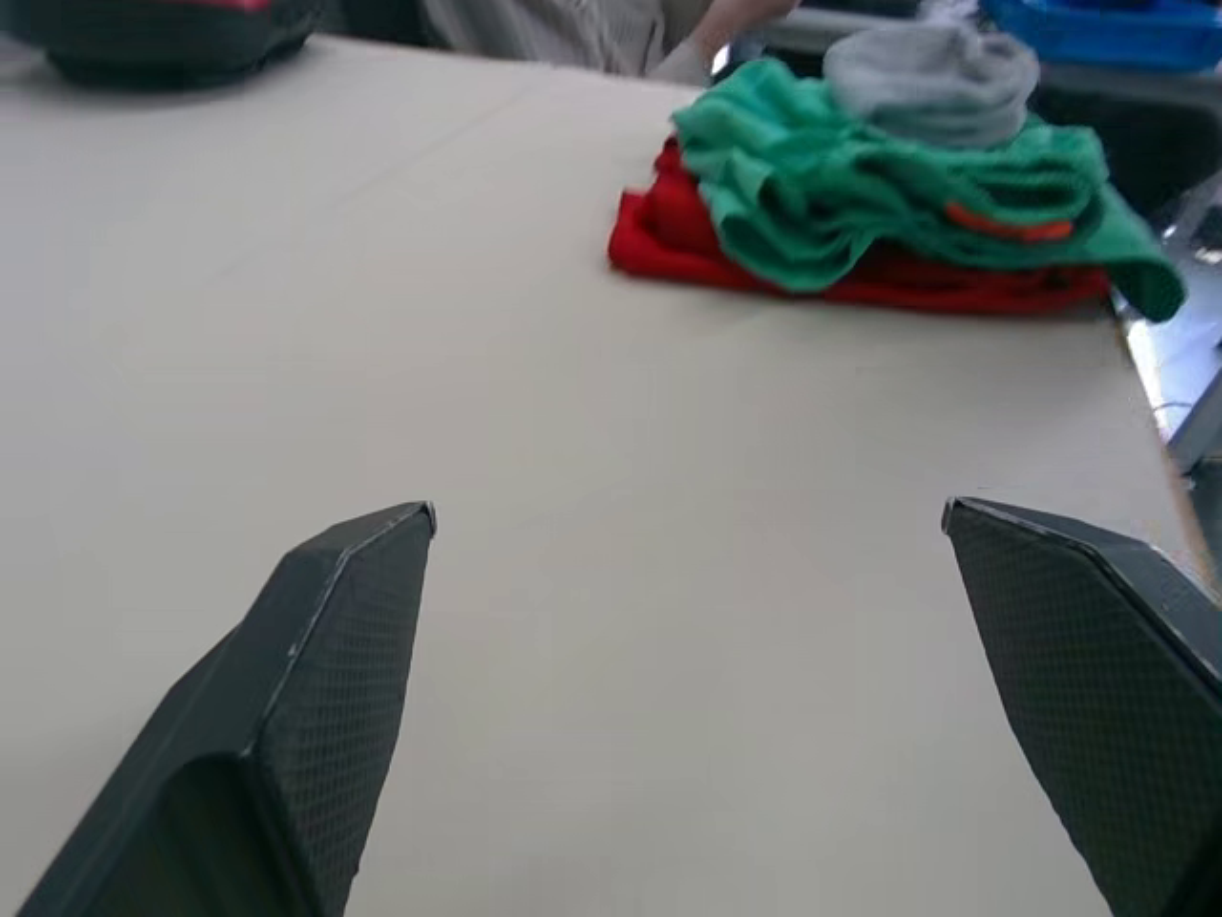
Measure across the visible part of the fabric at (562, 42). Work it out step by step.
Real span: about 31.2 cm
Endpoints: (445, 42), (686, 42)
Apparent span = 686 - 445 = 241 px
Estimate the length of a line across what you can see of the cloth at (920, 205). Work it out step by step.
Real span: about 24.0 cm
Endpoints: (684, 155), (1165, 258)
Apparent span = sqrt((1165 - 684)^2 + (258 - 155)^2) = 492 px
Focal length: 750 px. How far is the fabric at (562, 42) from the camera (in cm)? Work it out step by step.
Distance from the camera = focal length * real span / apparent span = 750 * 31.2 / 241 = 97.1 cm
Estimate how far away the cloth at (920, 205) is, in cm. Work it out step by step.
Distance from the camera = focal length * real span / apparent span = 750 * 24.0 / 492 = 36.6 cm
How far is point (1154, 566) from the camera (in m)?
0.07
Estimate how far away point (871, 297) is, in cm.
37.0
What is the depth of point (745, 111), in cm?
40.8
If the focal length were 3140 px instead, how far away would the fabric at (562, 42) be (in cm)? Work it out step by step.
Distance from the camera = focal length * real span / apparent span = 3140 * 31.2 / 241 = 406.5 cm
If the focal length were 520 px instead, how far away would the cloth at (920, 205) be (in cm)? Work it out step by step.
Distance from the camera = focal length * real span / apparent span = 520 * 24.0 / 492 = 25.4 cm
